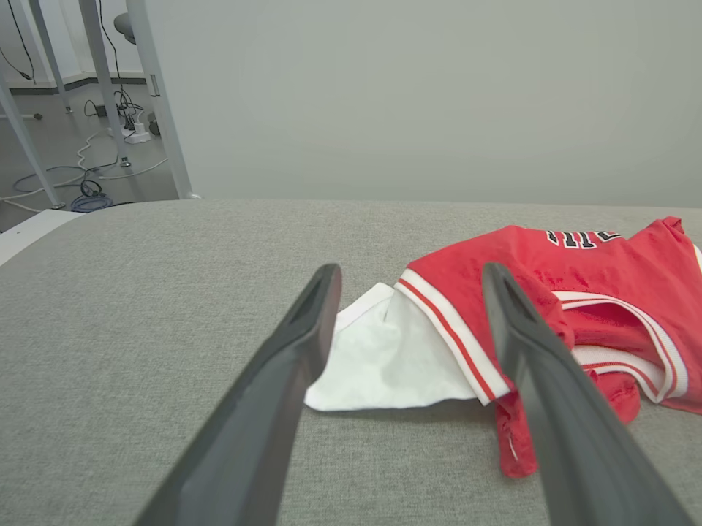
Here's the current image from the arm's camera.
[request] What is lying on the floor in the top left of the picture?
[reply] Tangled cables
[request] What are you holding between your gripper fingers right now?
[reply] Nothing, the gripper is open
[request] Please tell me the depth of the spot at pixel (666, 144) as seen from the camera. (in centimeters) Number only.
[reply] 60.4
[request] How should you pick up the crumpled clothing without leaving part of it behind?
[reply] Pinch a raised fold of the fabric firmly and lift it slowly so it doesn't slip or snag.
